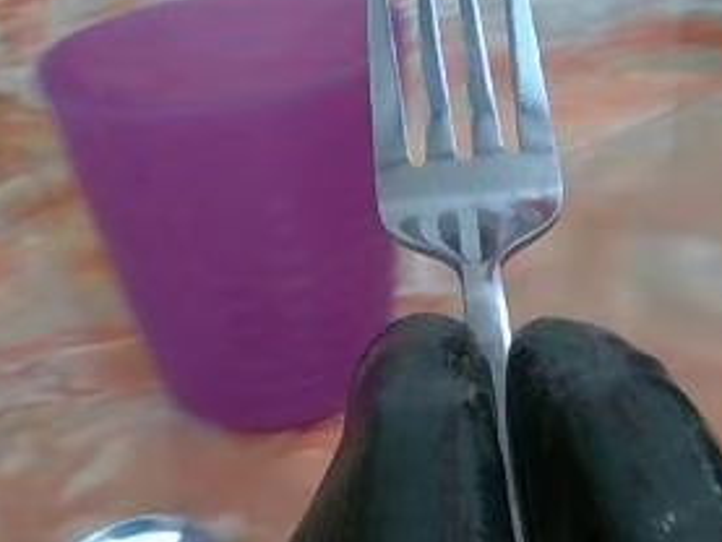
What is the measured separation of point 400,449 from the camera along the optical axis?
73mm

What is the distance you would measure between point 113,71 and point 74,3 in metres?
0.39

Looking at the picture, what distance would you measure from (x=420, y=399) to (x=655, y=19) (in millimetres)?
389

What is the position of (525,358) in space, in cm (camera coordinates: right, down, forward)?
(1.4, 0.7, 8.9)

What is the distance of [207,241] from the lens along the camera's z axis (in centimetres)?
18.7

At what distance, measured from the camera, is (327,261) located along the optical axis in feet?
0.64

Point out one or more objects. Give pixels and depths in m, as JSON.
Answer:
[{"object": "silver metal fork", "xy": [470, 199], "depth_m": 0.127}]

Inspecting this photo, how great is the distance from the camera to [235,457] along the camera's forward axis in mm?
211

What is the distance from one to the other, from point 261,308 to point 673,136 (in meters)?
0.18

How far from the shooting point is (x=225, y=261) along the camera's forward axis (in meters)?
0.19

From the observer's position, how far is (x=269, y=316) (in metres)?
0.20

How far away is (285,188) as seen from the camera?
18.2 cm

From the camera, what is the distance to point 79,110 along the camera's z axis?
0.599ft

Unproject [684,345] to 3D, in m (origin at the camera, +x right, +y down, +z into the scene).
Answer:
(0.070, 0.016, 0.228)
